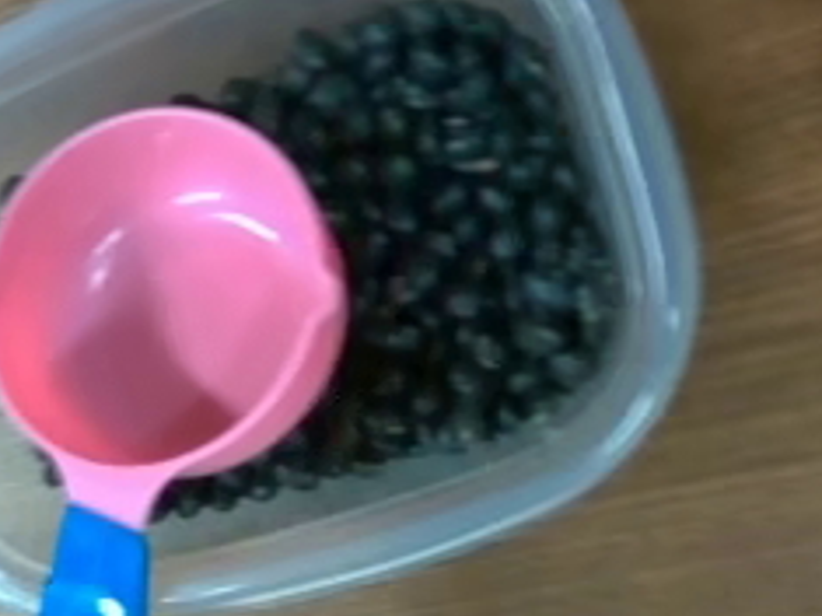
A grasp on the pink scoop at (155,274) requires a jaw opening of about 7.5 centimeters.
